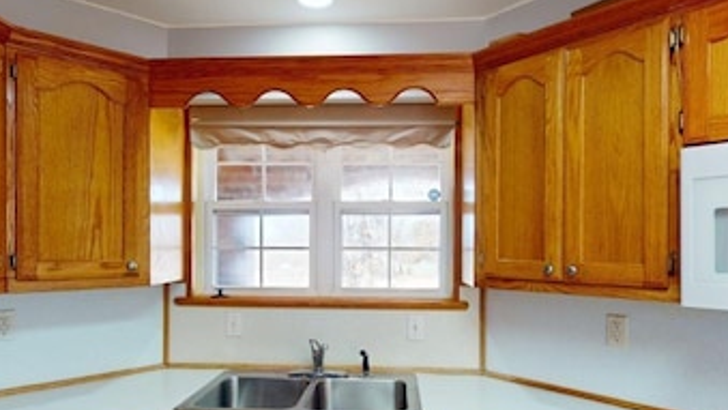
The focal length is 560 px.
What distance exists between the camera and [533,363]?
6.99 ft

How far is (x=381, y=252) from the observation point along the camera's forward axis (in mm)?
2507

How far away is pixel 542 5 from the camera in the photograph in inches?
86.3

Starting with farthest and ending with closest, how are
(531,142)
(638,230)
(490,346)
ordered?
1. (490,346)
2. (531,142)
3. (638,230)

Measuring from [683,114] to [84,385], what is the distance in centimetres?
224

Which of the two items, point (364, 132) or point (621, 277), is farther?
point (364, 132)

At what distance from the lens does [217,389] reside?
84.7 inches

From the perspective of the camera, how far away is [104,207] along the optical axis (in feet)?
6.45

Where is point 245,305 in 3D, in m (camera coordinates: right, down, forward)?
(-0.52, 0.45, 2.40)

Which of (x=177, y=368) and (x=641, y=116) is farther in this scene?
(x=177, y=368)

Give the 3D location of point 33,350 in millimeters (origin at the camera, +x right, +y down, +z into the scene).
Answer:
(-1262, 561, 2076)

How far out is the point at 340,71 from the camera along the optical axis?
6.99 feet

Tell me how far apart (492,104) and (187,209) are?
1371 millimetres

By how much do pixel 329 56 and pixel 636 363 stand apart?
1.55 metres

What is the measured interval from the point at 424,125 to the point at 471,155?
343 mm

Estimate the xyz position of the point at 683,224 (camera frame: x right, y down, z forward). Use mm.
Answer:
(820, 54, 1429)

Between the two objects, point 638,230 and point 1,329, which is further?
point 1,329

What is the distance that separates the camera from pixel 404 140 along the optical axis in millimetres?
2377

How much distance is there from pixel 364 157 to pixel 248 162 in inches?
21.3

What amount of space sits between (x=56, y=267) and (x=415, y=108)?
1479 millimetres

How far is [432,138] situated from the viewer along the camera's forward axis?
2368 mm

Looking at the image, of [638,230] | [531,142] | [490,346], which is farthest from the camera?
[490,346]

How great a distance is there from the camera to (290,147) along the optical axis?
2433mm
